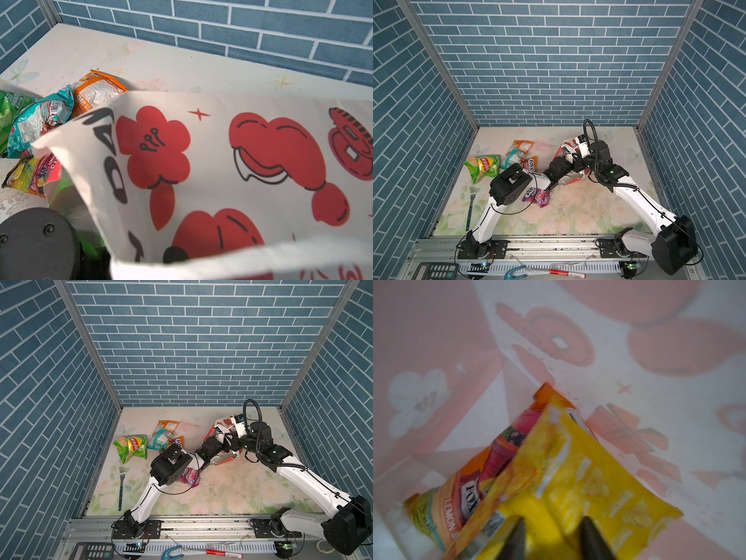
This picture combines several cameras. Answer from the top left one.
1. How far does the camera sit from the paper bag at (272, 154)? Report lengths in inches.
~6.6 in
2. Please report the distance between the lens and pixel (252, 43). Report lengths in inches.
~20.3 in
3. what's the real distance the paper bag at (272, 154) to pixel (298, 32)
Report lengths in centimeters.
~37.5 cm
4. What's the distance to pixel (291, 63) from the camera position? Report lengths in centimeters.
~51.3 cm
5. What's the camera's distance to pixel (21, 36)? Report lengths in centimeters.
~64.2 cm
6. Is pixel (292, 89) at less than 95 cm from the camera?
Yes
